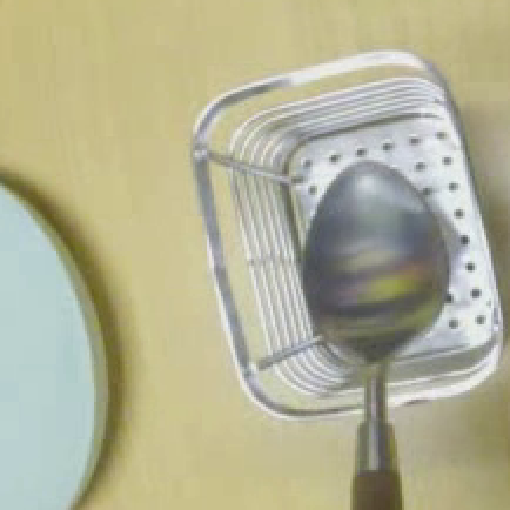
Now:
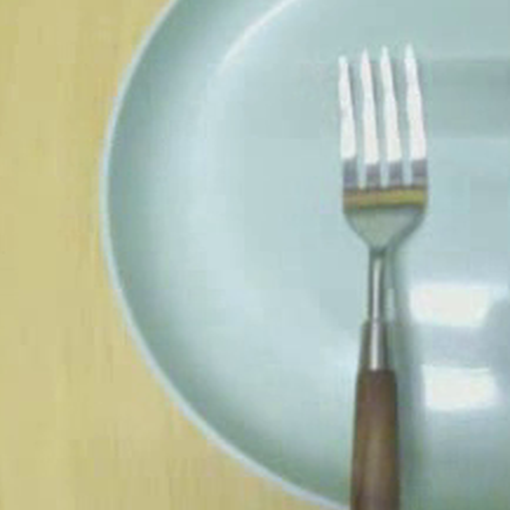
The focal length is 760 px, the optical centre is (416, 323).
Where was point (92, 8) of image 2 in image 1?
out of view
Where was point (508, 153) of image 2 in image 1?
out of view
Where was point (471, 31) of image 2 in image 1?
out of view
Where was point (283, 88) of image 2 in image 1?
out of view
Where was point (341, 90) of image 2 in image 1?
out of view
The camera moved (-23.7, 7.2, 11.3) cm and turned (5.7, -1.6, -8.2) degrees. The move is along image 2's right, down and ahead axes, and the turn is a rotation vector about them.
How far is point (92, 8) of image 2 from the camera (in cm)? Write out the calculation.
Same point in image 1: out of view, so can't triangulate
Estimated depth ≈ 24.4 cm
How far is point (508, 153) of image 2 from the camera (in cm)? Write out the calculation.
Same point in image 1: out of view, so can't triangulate
Estimated depth ≈ 21.2 cm
